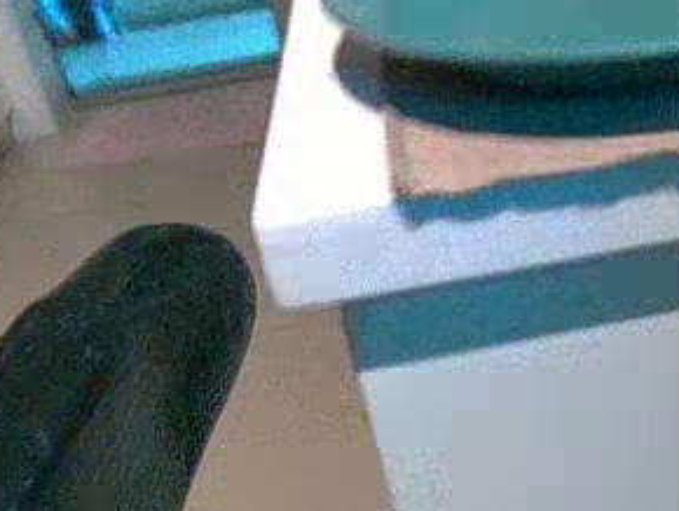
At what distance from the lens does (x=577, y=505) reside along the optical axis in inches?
14.90

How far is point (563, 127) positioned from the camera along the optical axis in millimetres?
294

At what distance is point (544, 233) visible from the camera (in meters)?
0.282

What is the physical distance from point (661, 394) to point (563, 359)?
0.043 meters

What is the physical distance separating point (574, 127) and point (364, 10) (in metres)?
0.104

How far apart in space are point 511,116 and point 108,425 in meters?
0.252

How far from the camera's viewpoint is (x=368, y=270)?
0.954 ft

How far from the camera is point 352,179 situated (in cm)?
29.9

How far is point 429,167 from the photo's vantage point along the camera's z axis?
0.953 ft

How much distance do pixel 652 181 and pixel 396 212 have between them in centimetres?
7.6

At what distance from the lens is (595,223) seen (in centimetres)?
28.0

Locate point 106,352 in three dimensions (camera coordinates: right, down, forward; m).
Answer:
(-0.017, 0.007, 0.076)

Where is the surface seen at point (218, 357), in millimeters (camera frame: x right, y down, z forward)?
(-12, 10, 97)

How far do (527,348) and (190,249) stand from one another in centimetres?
25.3

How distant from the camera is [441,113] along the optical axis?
32.2cm

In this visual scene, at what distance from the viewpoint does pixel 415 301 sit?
0.320 metres

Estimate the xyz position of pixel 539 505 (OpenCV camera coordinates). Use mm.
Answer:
(79, 98, 377)
